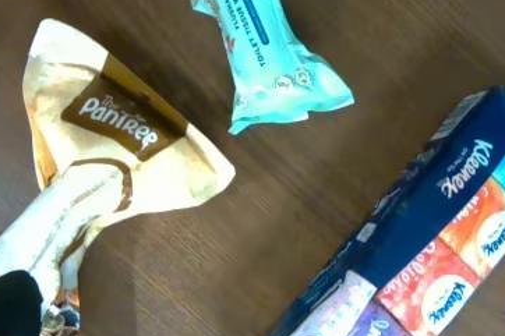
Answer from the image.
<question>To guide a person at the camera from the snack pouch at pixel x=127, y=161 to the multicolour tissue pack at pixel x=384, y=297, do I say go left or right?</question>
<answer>right</answer>
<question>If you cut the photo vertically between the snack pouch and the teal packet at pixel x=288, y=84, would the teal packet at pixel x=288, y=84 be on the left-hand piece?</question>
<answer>no</answer>
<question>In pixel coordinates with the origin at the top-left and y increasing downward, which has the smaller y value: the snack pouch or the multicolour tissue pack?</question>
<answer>the snack pouch</answer>
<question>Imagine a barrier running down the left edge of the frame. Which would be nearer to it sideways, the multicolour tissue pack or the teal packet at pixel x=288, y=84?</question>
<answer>the teal packet</answer>
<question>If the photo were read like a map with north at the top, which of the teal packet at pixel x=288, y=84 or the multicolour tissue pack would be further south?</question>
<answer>the multicolour tissue pack</answer>
